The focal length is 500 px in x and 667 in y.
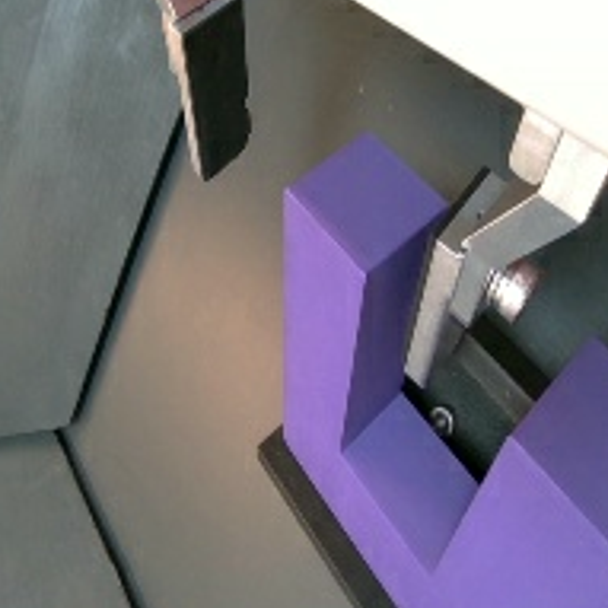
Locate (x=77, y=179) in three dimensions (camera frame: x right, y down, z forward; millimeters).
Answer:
(-133, -55, 289)

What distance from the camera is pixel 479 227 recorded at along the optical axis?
0.106 meters

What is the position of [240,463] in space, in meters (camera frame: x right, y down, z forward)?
(-0.033, 0.063, 0.257)

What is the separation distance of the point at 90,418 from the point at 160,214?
4.80 inches

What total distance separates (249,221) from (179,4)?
0.438 ft

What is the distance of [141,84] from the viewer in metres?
0.276

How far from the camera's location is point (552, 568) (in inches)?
3.89

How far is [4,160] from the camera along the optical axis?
0.285 metres

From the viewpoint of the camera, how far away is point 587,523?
88 millimetres

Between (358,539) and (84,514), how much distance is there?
0.224 m

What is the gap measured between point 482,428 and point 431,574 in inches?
2.13

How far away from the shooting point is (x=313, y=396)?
162 millimetres

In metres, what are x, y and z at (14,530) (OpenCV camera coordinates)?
(-0.193, 0.113, 0.317)

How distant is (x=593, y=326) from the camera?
17.0cm

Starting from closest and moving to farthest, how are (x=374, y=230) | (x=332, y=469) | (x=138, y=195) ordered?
(x=374, y=230) → (x=332, y=469) → (x=138, y=195)

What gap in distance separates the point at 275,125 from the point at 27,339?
19.8cm

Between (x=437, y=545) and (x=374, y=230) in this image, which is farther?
(x=437, y=545)

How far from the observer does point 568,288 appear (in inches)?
6.89

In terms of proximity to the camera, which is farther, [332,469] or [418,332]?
[332,469]

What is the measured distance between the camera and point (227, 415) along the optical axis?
0.263 m

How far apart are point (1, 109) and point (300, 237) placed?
0.234 meters

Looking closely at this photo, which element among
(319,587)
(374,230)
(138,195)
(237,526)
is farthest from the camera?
(138,195)
